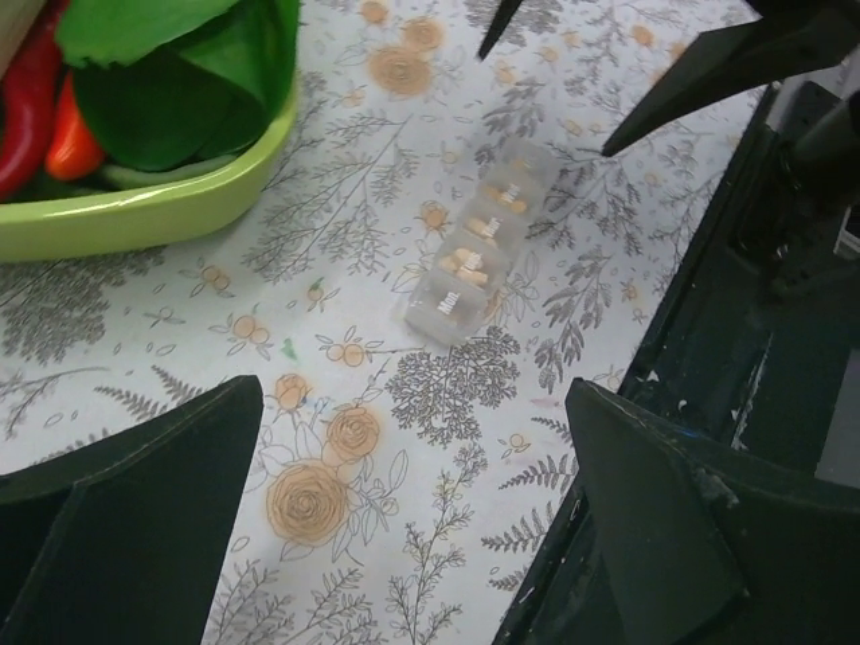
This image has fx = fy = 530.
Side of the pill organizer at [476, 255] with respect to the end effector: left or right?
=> right
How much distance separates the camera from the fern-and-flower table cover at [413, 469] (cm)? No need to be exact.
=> 28
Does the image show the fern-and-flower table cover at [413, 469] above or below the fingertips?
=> below
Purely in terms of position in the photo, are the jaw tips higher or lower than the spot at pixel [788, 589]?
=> higher
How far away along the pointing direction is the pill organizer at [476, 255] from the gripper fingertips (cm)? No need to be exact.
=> 16
